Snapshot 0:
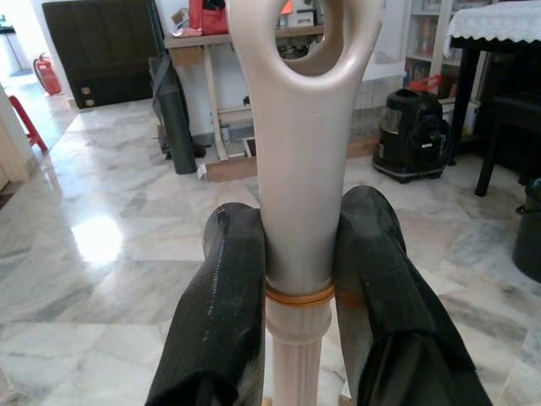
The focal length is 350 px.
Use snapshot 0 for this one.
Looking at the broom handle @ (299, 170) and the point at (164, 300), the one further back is the point at (164, 300).
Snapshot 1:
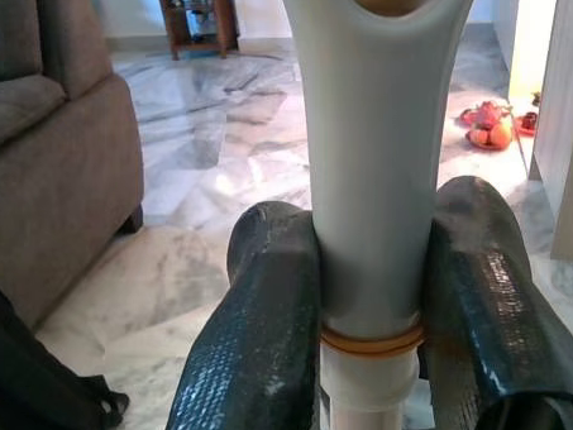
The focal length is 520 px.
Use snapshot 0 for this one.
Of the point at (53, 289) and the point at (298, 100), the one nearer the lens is the point at (298, 100).
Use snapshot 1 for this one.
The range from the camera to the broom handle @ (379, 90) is 69 millimetres.
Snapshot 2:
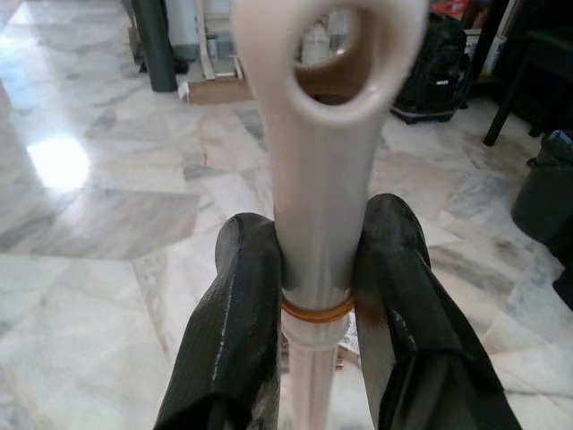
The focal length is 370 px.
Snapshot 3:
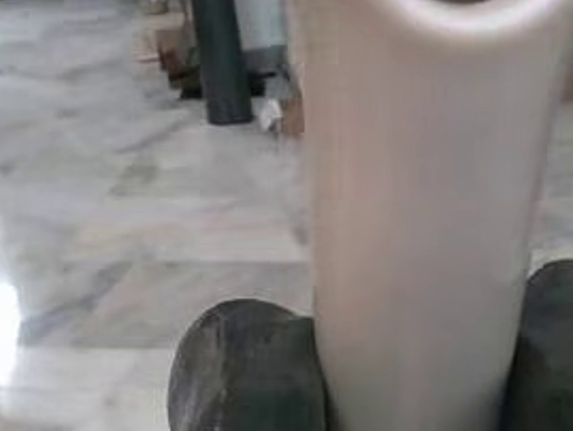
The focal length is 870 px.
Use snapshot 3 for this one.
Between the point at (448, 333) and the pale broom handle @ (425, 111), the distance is 21 millimetres.
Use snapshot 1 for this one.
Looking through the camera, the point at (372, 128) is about 72 millimetres away.
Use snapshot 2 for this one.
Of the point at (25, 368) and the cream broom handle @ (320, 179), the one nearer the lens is the cream broom handle @ (320, 179).
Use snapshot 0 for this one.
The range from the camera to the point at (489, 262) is 1183 millimetres.
